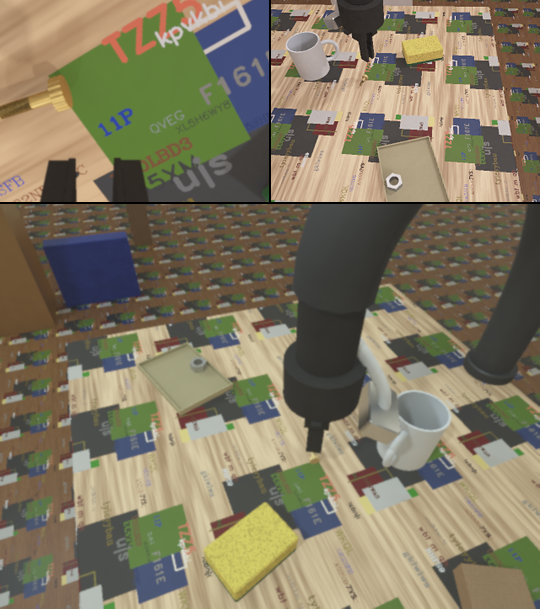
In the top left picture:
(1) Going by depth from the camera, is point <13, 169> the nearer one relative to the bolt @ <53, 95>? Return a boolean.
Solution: false
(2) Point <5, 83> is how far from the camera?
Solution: 0.133 m from the camera.
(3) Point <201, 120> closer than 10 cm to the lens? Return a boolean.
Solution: false
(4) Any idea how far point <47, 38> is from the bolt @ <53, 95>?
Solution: I get 0.024 m.
